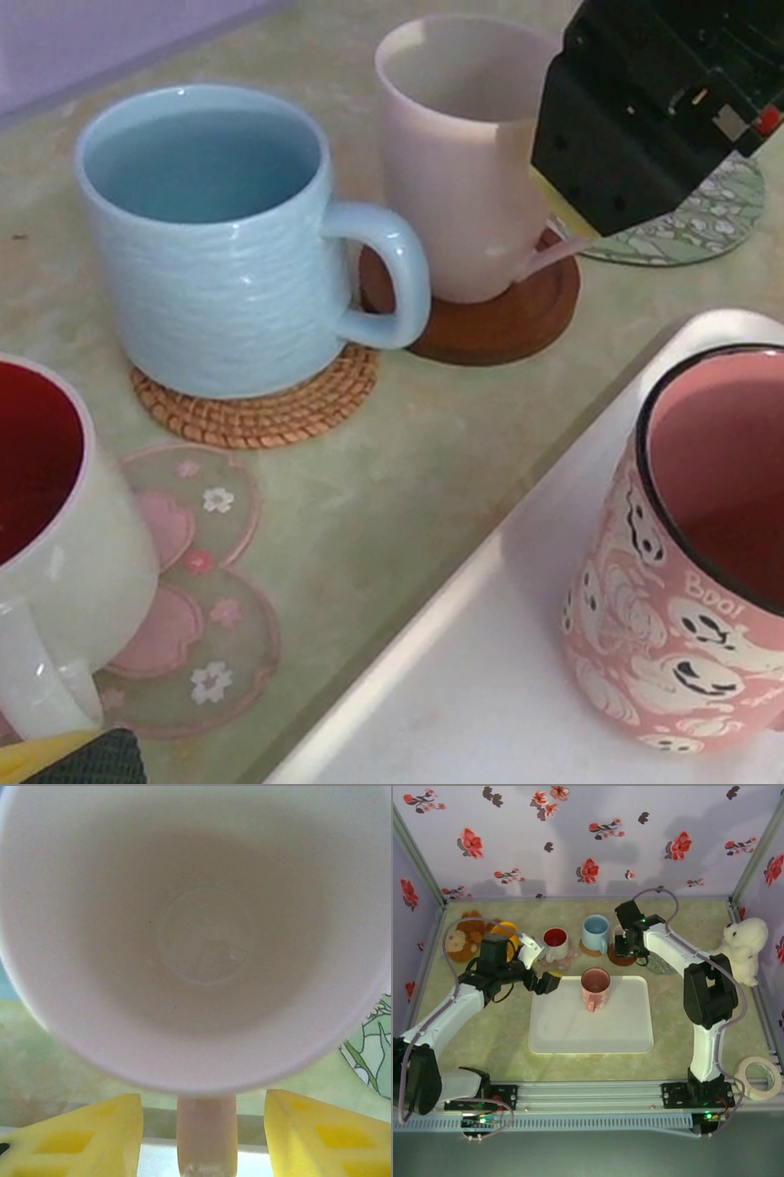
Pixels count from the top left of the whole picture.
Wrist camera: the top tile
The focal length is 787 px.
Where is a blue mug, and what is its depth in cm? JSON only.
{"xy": [221, 230], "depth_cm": 26.5}
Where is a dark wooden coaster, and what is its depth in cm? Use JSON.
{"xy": [509, 329], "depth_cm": 37.0}
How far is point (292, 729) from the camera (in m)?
0.27
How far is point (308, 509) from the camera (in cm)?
31.4
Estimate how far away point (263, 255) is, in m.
0.28
